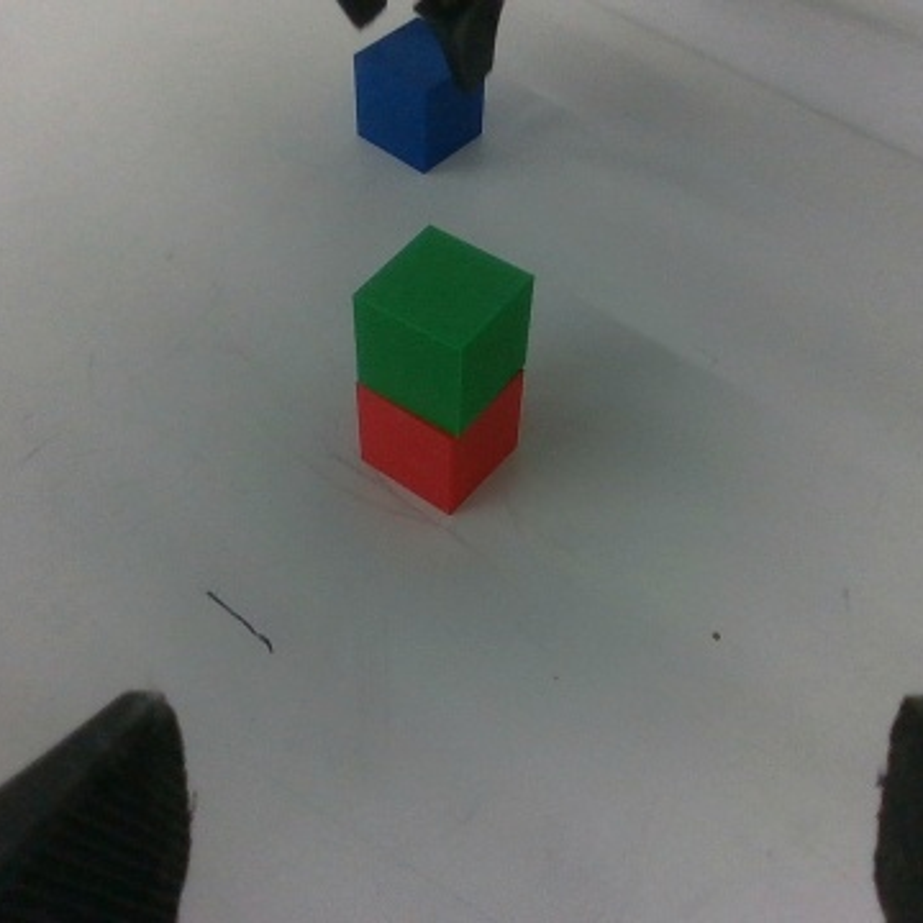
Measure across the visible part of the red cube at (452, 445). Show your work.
True span ≈ 6.7 cm
Edge pixels: (363, 453), (516, 440)
Apparent span = √((516 - 363)² + (453 - 440)²) = 154 px
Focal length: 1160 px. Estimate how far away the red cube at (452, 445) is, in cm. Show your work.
Distance = focal length × true span / apparent span = 1160 × 6.7 / 154 = 50.5 cm
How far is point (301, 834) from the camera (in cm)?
41.3
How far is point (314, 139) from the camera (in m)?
0.660
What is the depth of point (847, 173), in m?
0.677
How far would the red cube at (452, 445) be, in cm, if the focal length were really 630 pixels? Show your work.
Distance = focal length × true span / apparent span = 630 × 6.7 / 154 = 27.4 cm
